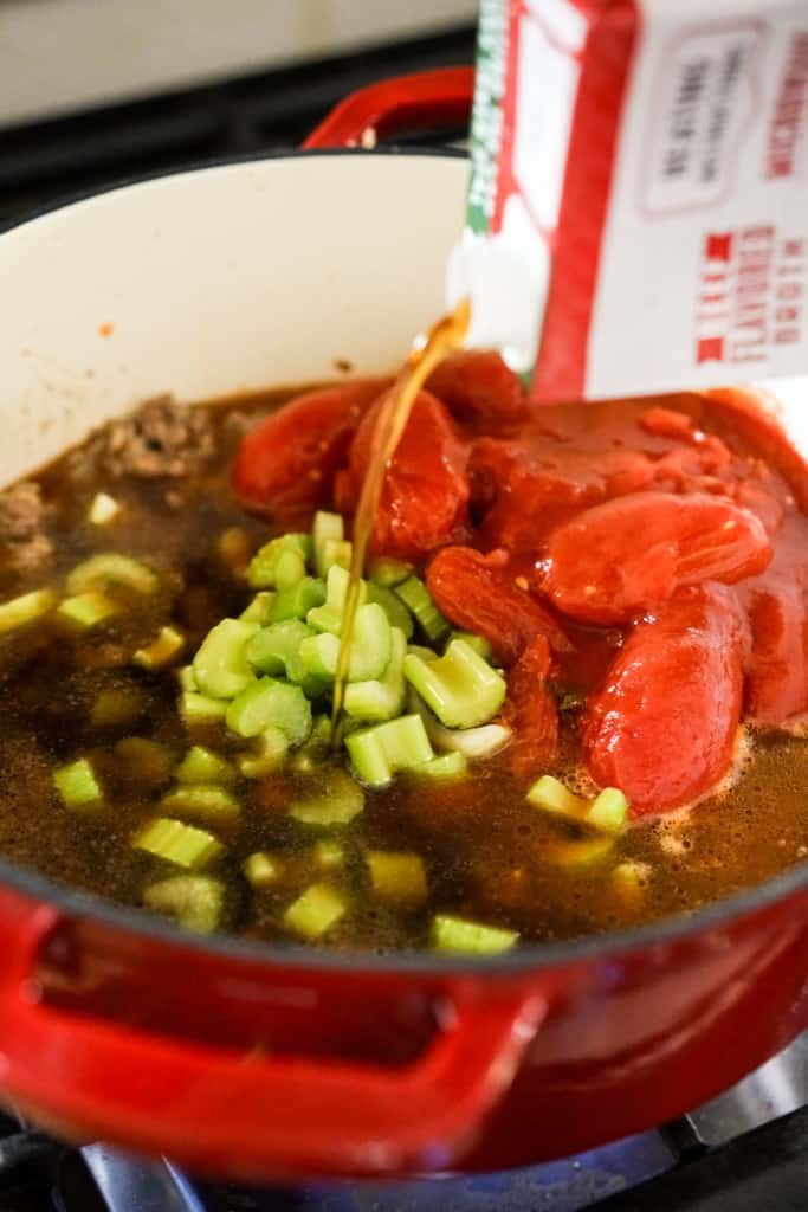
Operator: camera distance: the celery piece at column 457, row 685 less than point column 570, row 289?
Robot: No.
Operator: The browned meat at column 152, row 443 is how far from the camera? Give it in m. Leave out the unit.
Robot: 0.748
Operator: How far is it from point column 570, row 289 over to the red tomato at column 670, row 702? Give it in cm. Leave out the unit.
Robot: 15.1
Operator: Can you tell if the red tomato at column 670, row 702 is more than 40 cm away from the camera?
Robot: Yes.
